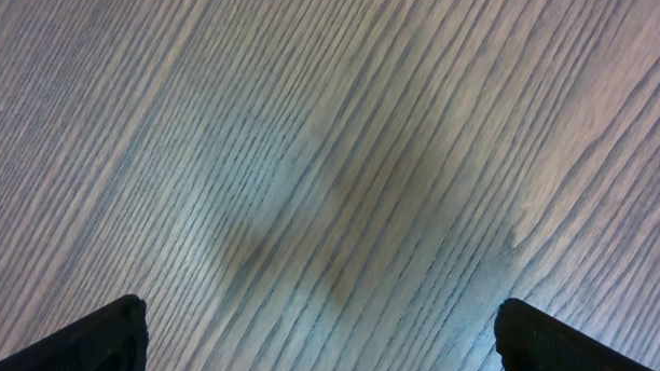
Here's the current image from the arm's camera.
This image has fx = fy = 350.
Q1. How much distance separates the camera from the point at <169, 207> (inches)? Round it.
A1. 8

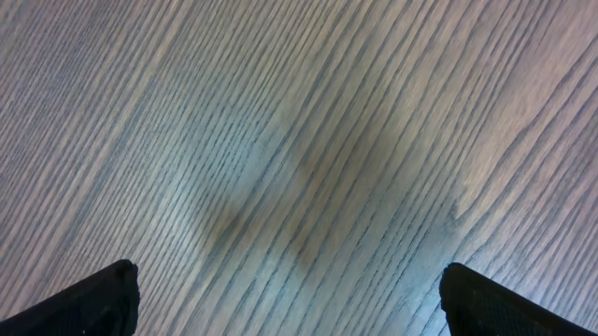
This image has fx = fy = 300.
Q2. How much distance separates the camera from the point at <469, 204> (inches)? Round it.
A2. 8

